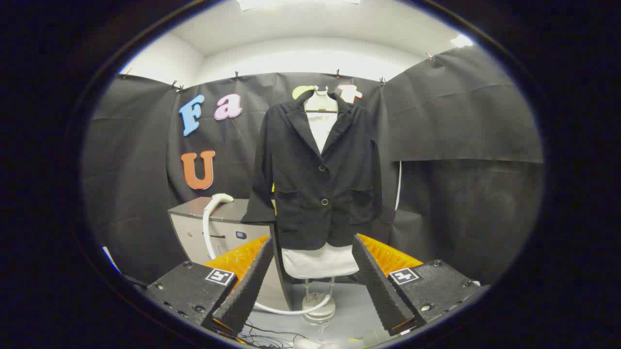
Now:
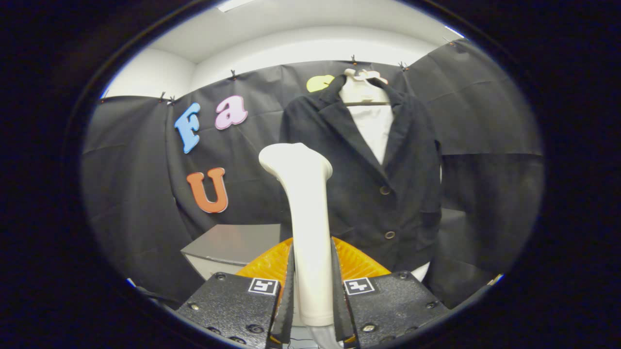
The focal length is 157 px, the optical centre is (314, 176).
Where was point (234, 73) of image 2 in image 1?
[237, 74]
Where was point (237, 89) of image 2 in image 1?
[237, 89]
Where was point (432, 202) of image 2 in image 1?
[363, 184]
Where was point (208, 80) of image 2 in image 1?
[214, 75]
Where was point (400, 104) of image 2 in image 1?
[343, 113]
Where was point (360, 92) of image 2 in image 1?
[319, 103]
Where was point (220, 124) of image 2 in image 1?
[218, 115]
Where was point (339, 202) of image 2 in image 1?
[290, 171]
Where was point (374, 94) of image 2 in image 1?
[329, 105]
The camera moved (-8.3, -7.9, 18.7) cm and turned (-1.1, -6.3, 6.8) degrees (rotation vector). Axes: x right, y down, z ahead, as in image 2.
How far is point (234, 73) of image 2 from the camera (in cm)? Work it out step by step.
Match in image 1: (237, 74)
Lens distortion: too large to triangulate
Depth by eye ≈ 64.7 cm
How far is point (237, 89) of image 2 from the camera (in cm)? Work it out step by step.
Match in image 1: (237, 89)
Lens distortion: too large to triangulate
Depth by eye ≈ 67.6 cm
